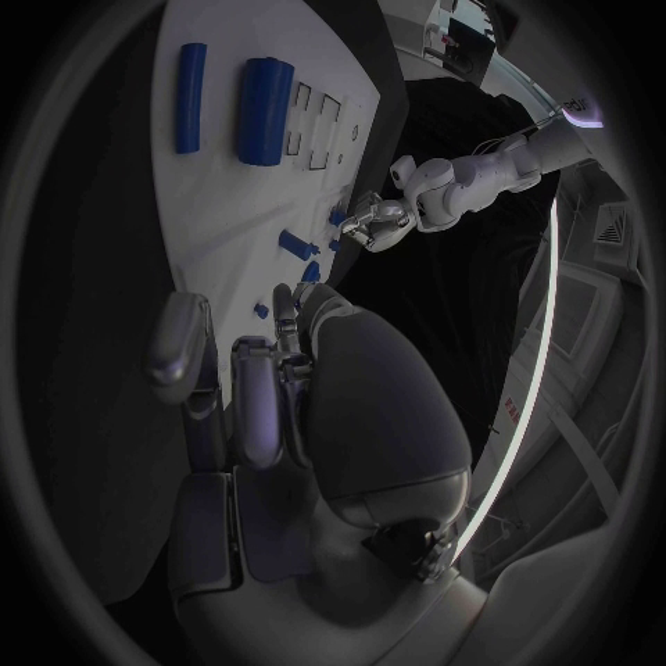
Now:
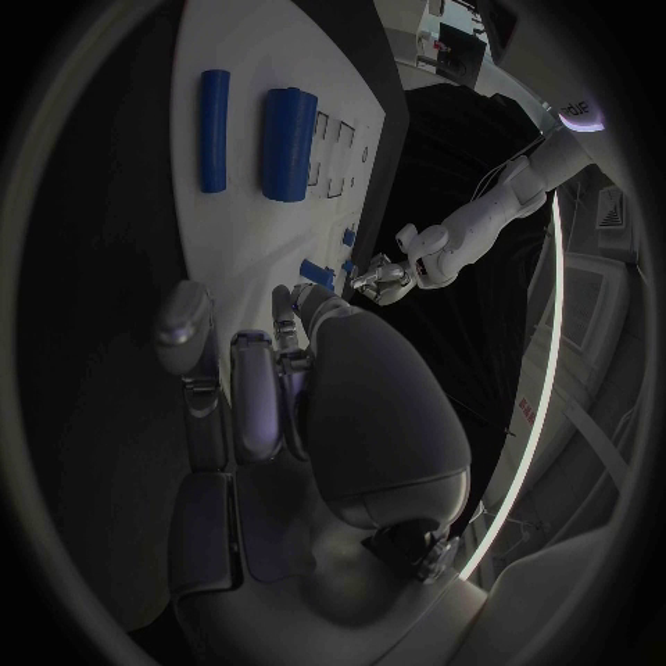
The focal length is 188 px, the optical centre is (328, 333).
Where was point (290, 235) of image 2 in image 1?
[269, 204]
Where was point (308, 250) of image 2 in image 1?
[289, 221]
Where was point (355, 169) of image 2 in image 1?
[344, 147]
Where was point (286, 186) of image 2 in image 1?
[260, 150]
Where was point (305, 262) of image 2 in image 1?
[285, 233]
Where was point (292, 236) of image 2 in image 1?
[271, 205]
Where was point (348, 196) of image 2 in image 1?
[336, 173]
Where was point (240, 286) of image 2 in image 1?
[213, 248]
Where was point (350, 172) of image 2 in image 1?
[337, 148]
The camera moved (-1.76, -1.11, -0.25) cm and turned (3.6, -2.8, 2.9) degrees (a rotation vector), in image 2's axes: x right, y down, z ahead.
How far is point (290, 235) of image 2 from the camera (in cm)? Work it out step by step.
Match in image 1: (269, 204)
Lens distortion: too large to triangulate
Estimated depth ≈ 18.0 cm
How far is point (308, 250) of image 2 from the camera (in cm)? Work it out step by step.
Match in image 1: (289, 221)
Lens distortion: too large to triangulate
Estimated depth ≈ 20.7 cm
